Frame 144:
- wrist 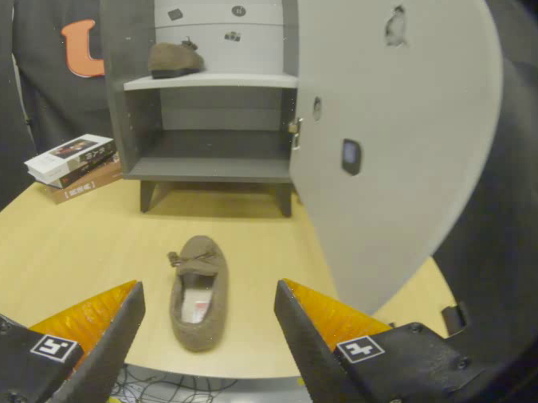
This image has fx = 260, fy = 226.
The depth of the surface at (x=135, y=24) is 0.39 m.
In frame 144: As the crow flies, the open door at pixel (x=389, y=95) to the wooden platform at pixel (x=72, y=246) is 0.65 m.
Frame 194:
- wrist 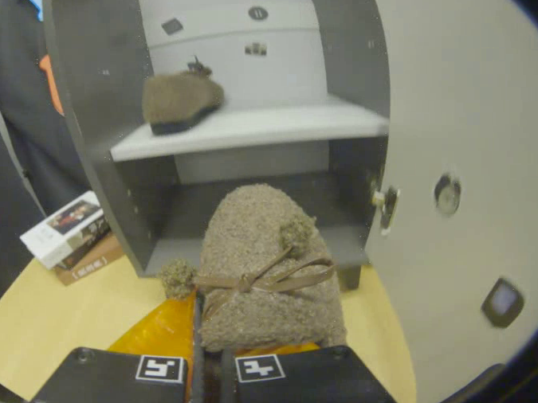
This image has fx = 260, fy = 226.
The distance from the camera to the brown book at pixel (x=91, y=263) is 0.51 m.
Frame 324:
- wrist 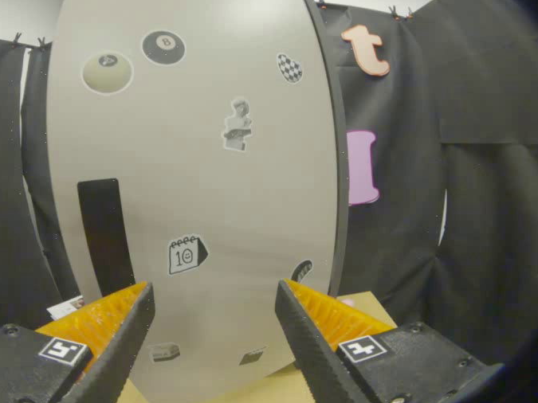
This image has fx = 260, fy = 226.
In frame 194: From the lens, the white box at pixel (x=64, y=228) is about 0.46 m away.
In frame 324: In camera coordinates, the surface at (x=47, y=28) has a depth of 0.65 m.
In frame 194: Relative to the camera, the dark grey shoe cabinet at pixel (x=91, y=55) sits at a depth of 0.21 m.
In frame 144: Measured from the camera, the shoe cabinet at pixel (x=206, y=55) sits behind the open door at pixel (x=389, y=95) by 0.38 m.
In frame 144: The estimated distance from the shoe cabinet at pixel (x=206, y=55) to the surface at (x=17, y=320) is 0.84 m.
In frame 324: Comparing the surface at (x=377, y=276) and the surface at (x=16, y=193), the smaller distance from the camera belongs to the surface at (x=16, y=193).
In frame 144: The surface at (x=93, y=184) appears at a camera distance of 0.66 m.
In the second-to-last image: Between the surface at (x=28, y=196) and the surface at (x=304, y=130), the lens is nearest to the surface at (x=304, y=130).
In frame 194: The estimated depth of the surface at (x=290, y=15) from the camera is 0.38 m.
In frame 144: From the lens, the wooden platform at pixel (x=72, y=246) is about 0.45 m away.
